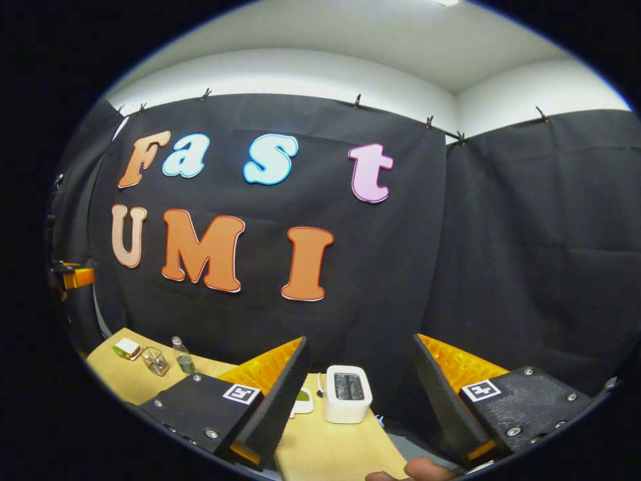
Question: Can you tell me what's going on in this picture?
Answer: A fisheye view shows two black and orange gripper jaws over a wooden table with a few small items on it, in front of dark drapes decorated with large colourful letters.

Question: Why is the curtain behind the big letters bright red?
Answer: The curtain behind the letters is actually black, not red.

Question: How far does the camera sit from the white toaster seen at (348, 393)?
Answer: 455 mm

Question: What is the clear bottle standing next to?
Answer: The clear bottle is standing next to a clear glass on the table.

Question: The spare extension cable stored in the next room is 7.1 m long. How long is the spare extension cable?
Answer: The spare extension cable is 7.1 m long.

